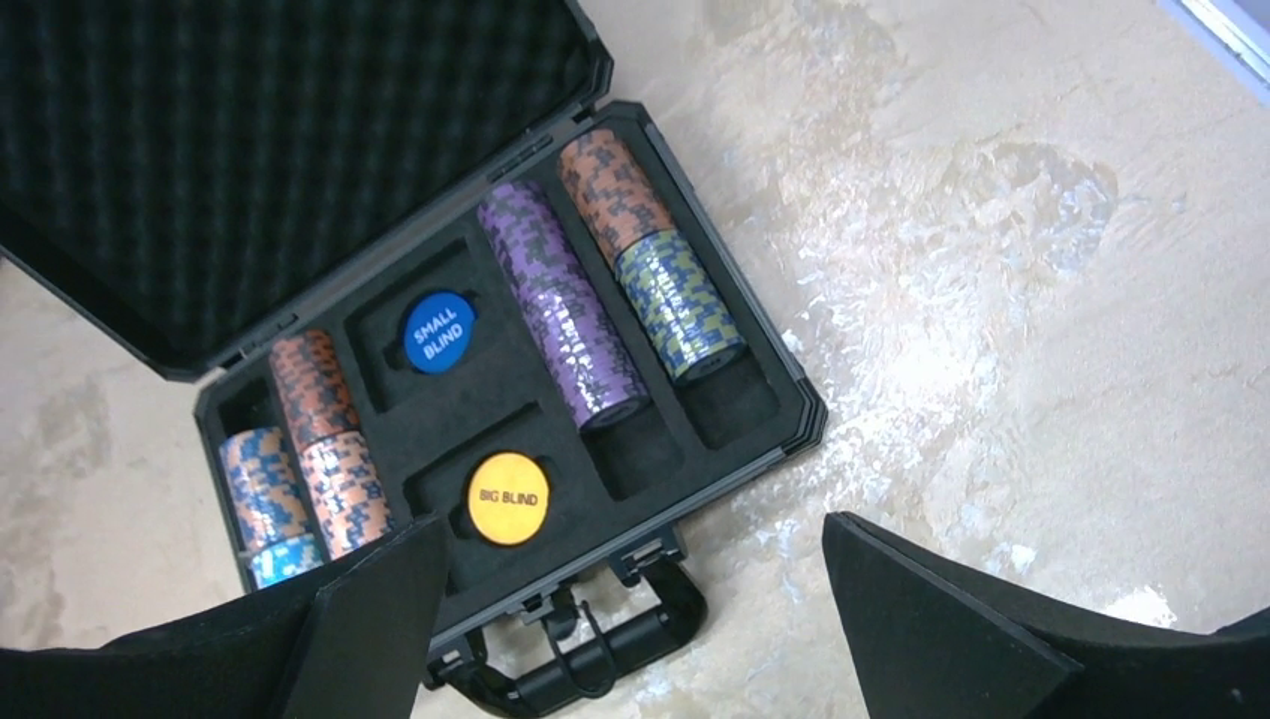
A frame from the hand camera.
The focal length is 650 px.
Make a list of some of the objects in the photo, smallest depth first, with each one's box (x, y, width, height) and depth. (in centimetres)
1. purple poker chip: [478, 181, 170, 250], 31.3 cm
2. yellow big blind button: [467, 452, 83, 93], 34.8 cm
3. black poker chip case: [0, 0, 825, 716], 36.6 cm
4. light blue poker chip: [403, 292, 72, 82], 37.9 cm

